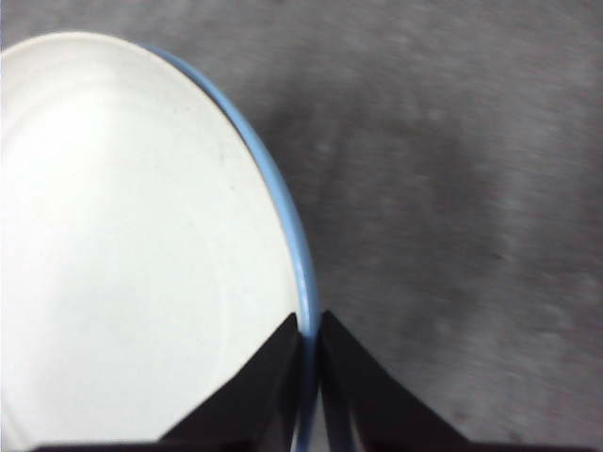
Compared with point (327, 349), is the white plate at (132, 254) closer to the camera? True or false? false
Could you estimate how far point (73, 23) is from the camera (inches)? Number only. 16.8
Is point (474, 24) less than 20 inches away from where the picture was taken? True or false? true
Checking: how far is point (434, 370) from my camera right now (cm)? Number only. 20.9
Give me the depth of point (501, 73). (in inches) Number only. 9.4
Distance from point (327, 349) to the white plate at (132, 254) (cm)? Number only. 8.8
